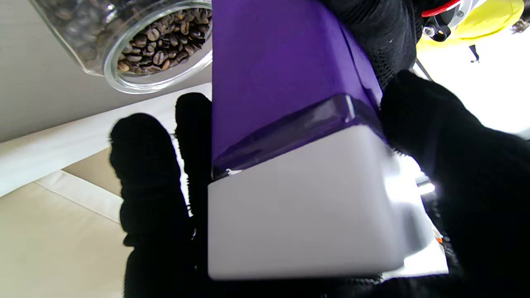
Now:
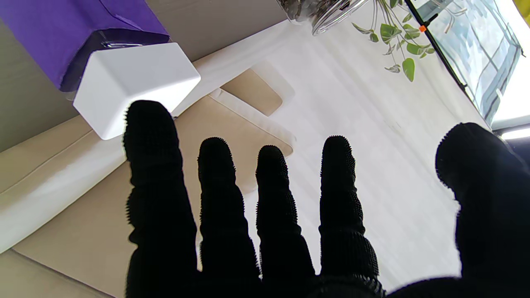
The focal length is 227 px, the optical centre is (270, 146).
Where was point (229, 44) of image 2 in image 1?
[90, 114]
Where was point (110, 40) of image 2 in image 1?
moved
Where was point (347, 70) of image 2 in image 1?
hidden
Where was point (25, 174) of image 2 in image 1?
out of view
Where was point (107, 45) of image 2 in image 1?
moved
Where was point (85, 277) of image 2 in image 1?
out of view
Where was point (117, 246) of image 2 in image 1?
out of view
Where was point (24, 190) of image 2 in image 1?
out of view
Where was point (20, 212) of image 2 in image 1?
out of view
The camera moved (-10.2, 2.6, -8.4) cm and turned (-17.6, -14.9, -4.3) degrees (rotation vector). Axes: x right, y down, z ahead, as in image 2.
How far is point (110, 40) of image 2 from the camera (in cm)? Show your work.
Match in image 1: it moved, so can't triangulate
Depth ≈ 12.4 cm
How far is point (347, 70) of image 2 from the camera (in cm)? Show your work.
Match in image 1: hidden, so can't triangulate
Depth ≈ 65.1 cm
